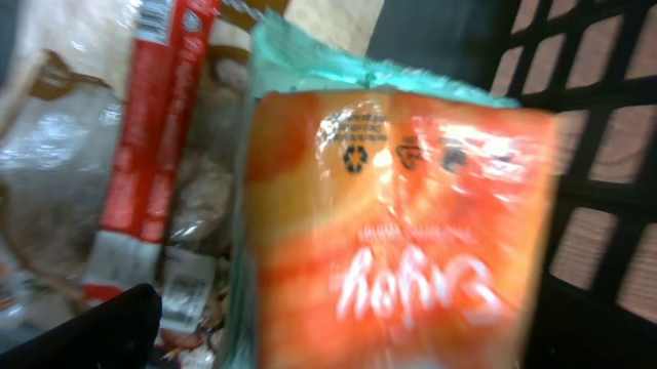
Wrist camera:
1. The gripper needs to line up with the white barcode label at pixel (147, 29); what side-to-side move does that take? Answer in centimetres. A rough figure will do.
left 8 centimetres
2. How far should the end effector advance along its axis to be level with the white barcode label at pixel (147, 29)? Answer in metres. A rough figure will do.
0.08 metres
